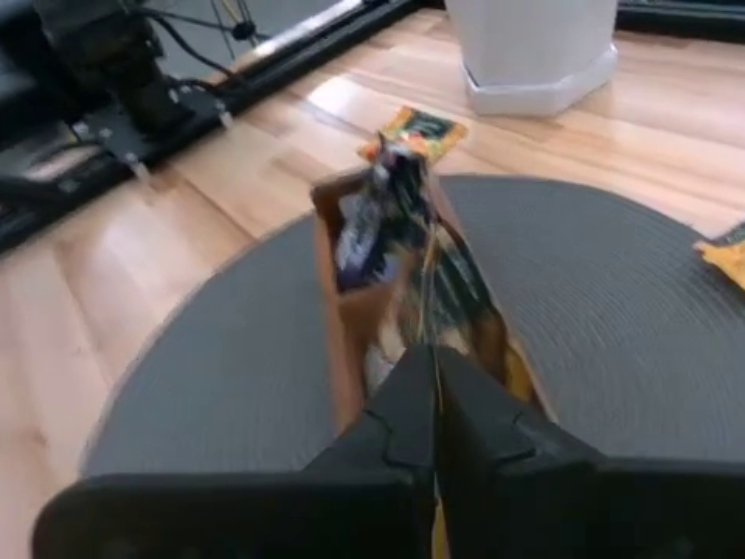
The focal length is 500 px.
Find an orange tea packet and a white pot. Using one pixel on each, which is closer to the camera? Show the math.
Orange tea packet: at (422, 131), depth ≈ 43.0 cm
White pot: at (539, 55), depth ≈ 37.6 cm
Compare the depths: 37.6 < 43.0
Closer: white pot
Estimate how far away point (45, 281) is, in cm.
43.5
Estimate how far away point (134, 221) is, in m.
0.468
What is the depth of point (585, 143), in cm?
36.7
